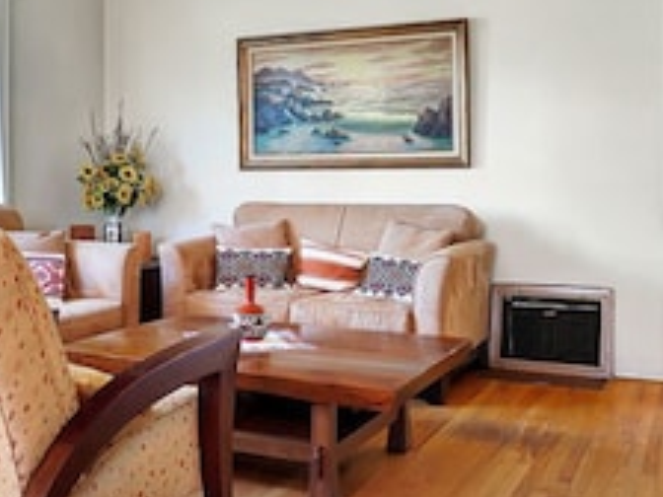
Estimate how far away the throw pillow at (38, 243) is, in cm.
452.3
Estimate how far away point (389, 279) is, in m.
4.480
